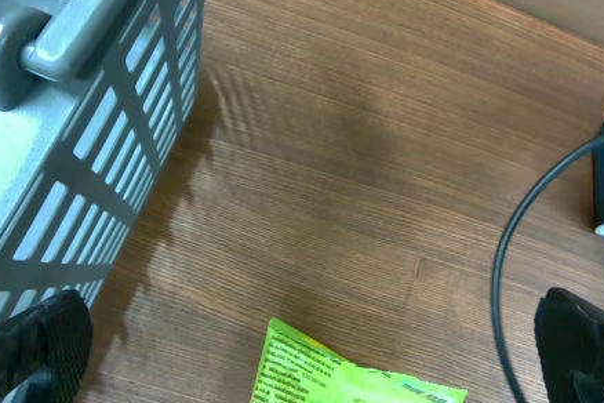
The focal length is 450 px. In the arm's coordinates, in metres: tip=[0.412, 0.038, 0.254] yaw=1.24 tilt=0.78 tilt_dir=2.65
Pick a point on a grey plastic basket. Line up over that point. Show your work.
Grey plastic basket: pixel (36, 37)
Going straight down, the gripper lands at: (260, 303)
Gap right in the image ~ -0.073 m
Gap up in the image ~ 0.069 m
Image right, in the arm's axes = (cos(yaw), sin(yaw)) = (cos(1.24), sin(1.24)) = (0.325, 0.946)
Image up, in the arm's axes = (-sin(yaw), cos(yaw)) = (-0.946, 0.325)
Move = gap right * image right + gap up * image up = -0.073 * (0.325, 0.946) + 0.069 * (-0.946, 0.325) = (-0.089, -0.047) m
Goal = tip + move = (0.412, 0.038) + (-0.089, -0.047) = (0.323, -0.009) m
Distance to move = sqrt((-0.089)**2 + (-0.047)**2) = 0.101 m
Lined up to begin with (within 0.02 m)? 0.101 >= 0.02, so no
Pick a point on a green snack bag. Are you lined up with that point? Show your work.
Green snack bag: pixel (306, 374)
Going straight down, the gripper lands at: (260, 303)
Gap right in the image ~ 0.033 m
Gap up in the image ~ -0.046 m
Image right, in the arm's axes = (cos(yaw), sin(yaw)) = (cos(1.24), sin(1.24)) = (0.325, 0.946)
Image up, in the arm's axes = (-sin(yaw), cos(yaw)) = (-0.946, 0.325)
Move = gap right * image right + gap up * image up = 0.033 * (0.325, 0.946) + (-0.046) * (-0.946, 0.325) = (0.054, 0.016) m
Goal = tip + move = (0.412, 0.038) + (0.054, 0.016) = (0.466, 0.054) m
Distance to move = sqrt(0.054**2 + 0.016**2) = 0.056 m
Lined up (within 0.02 m)? 0.056 >= 0.02, so no
